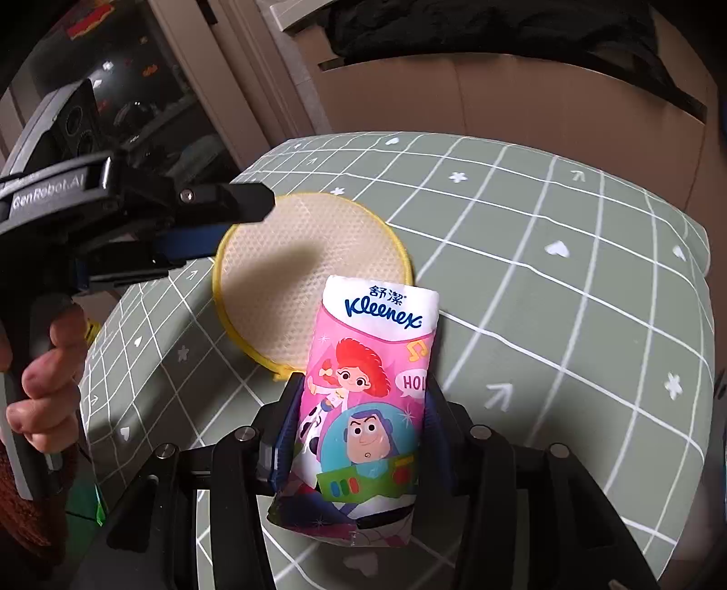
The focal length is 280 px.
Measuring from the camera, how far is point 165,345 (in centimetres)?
20.3

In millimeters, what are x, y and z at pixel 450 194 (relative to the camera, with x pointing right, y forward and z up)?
(67, 194, 86)

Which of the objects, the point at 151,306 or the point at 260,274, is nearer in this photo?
the point at 260,274

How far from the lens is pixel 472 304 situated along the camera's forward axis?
0.453 feet

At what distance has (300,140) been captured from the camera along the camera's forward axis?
39.7 centimetres

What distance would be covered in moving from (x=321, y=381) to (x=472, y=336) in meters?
0.076

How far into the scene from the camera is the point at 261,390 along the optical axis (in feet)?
0.487

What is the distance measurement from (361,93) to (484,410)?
746 millimetres

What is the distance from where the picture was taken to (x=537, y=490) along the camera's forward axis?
0.055 meters

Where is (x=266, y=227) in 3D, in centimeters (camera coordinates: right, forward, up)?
(-5.2, 14.2, 4.4)

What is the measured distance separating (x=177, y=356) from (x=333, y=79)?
2.531ft

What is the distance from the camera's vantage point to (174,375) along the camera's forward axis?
0.582 feet

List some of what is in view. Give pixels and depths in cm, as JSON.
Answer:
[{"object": "tissue pack", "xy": [368, 400], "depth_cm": 8.9}, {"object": "tablecloth", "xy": [568, 282], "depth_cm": 12.4}]

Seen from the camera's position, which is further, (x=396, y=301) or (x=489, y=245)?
(x=489, y=245)

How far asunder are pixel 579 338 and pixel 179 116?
217.0 centimetres

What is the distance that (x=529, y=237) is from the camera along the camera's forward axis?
0.487ft

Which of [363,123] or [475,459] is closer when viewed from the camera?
[475,459]

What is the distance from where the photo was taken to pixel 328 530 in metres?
0.068
